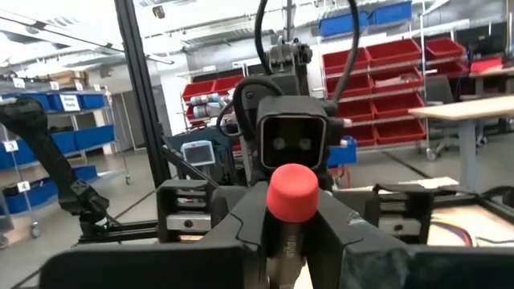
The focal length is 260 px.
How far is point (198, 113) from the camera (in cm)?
255.5
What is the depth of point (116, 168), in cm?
440.2
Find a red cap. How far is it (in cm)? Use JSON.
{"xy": [291, 197], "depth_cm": 6.8}
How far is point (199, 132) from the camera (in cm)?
244.0
